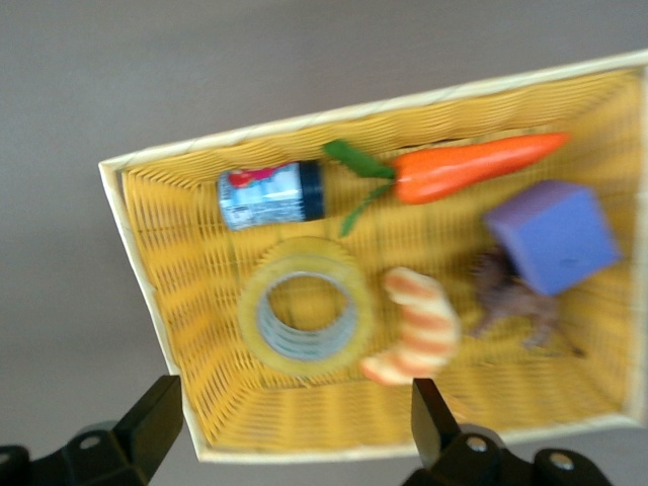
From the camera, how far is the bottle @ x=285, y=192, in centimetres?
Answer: 28.9 centimetres or so.
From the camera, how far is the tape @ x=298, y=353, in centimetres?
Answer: 34.1 centimetres or so.
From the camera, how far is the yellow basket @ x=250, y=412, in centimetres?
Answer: 38.8 centimetres or so.
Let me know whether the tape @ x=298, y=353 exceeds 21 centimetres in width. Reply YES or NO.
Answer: NO.
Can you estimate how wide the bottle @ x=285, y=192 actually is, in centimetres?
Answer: It measures about 4.1 centimetres.
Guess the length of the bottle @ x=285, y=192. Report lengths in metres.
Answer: Estimated 0.077 metres.
